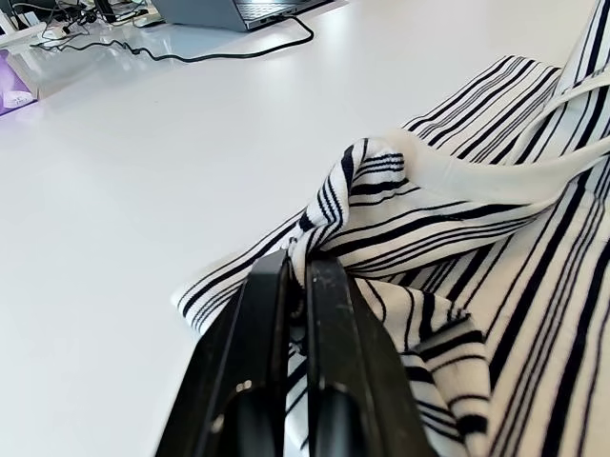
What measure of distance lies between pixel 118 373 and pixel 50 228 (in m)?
0.15

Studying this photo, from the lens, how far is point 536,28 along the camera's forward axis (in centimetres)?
31.9

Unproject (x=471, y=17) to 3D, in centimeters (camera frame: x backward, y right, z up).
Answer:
(-37.9, 21.8, 30.0)

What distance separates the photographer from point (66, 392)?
120 millimetres

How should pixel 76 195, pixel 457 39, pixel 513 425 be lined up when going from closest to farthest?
1. pixel 513 425
2. pixel 76 195
3. pixel 457 39

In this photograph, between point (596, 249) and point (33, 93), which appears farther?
point (33, 93)

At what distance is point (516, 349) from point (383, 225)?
59mm

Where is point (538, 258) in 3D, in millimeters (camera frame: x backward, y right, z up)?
(-114, 91, -6)

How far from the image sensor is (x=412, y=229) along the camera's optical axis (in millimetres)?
109

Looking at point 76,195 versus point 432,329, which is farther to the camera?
point 76,195

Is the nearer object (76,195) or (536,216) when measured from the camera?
(536,216)

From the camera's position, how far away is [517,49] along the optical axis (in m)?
0.28

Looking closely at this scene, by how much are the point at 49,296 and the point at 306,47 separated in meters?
0.42

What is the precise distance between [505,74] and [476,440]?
11.22 inches

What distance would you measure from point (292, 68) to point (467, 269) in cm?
34.2

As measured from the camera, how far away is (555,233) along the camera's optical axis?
119 mm

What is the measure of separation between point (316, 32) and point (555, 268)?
48.2 centimetres

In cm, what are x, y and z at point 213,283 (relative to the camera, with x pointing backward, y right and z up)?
(-13.4, -4.3, -1.8)

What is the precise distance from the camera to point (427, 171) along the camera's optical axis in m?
0.11

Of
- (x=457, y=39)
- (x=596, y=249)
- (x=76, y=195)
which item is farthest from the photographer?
(x=457, y=39)

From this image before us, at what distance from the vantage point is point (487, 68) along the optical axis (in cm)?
26.1

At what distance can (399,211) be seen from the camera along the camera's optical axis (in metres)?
0.11

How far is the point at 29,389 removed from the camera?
4.88 inches
